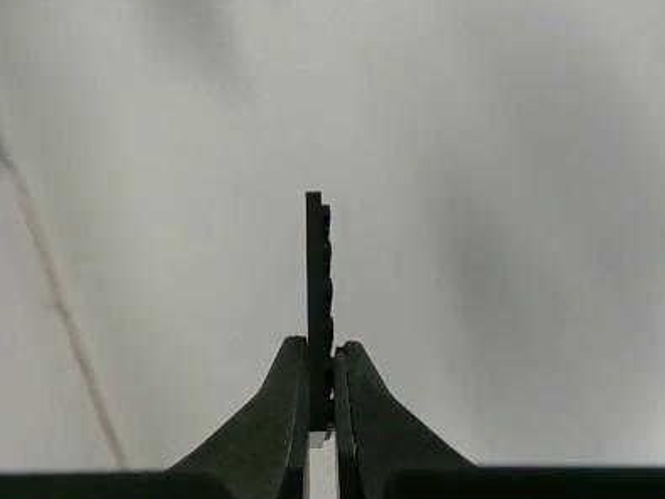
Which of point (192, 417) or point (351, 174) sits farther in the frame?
point (192, 417)

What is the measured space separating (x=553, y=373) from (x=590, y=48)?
6.62 inches

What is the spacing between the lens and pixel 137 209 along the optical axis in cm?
46.2

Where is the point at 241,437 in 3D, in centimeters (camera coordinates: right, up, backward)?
(-1.2, -2.6, -9.1)

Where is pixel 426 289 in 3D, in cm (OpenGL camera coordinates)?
(5.3, -2.2, -37.1)

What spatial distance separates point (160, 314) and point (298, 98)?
172 mm

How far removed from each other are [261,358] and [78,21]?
0.947 ft

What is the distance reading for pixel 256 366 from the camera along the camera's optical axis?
41.7 cm

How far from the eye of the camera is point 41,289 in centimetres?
49.3

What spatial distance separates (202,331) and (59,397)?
0.442ft

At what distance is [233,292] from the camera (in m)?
0.426

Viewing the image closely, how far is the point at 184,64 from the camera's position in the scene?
1.474ft

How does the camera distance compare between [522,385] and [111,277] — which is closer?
[522,385]

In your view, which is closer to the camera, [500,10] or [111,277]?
[500,10]

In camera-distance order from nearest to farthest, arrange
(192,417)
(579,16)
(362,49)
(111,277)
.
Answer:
1. (579,16)
2. (362,49)
3. (192,417)
4. (111,277)

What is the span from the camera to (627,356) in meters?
0.326

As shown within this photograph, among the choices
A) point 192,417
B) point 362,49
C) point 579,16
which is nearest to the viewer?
point 579,16

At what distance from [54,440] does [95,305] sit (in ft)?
0.345

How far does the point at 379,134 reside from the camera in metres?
0.386

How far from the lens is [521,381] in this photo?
347 mm

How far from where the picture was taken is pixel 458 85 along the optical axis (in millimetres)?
368

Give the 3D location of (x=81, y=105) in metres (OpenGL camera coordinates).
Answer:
(-0.185, 0.106, -0.488)

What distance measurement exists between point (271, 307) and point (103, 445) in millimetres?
168
